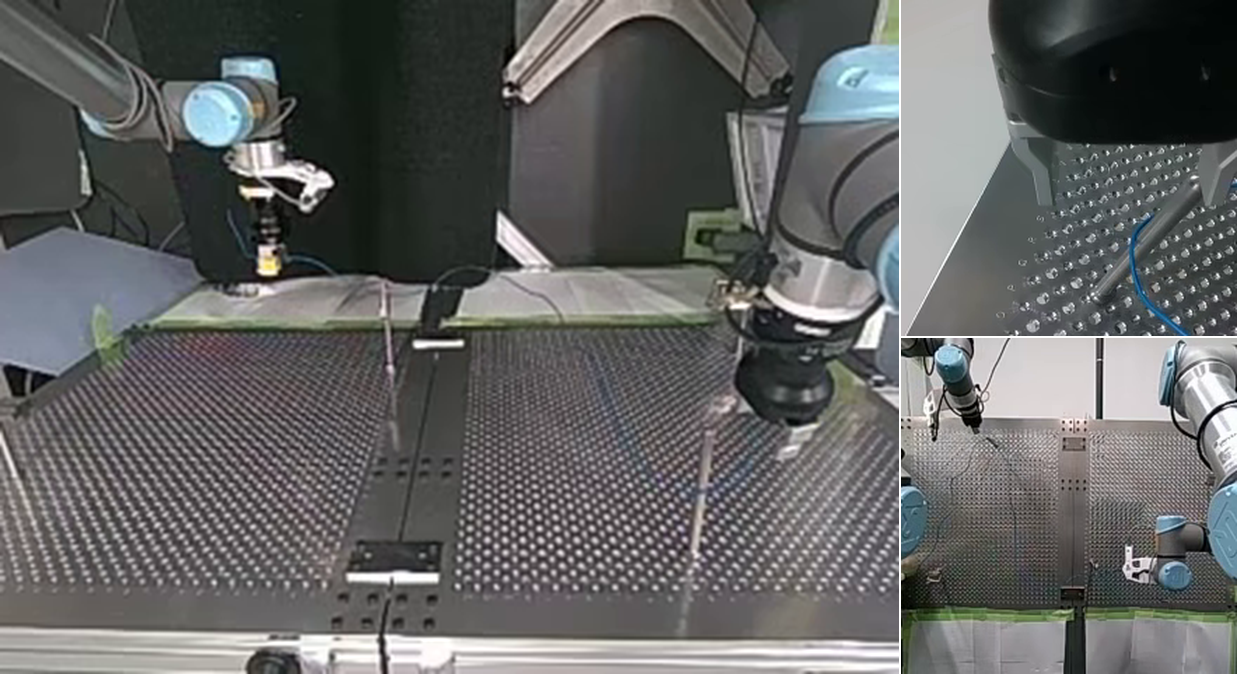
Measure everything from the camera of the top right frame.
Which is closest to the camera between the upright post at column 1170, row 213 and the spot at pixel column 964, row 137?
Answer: The upright post at column 1170, row 213, I think.
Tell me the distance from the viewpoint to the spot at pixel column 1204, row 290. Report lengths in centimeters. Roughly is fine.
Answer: About 34 centimeters.
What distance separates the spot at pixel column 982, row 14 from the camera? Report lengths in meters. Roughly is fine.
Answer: It's roughly 0.47 meters from the lens.
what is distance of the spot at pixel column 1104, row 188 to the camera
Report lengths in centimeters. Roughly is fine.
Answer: Approximately 37 centimeters.
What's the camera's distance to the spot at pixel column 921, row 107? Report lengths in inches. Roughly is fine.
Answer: Depth: 15 inches.
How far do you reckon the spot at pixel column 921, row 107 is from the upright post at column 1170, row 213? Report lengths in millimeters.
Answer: About 252 millimeters apart.
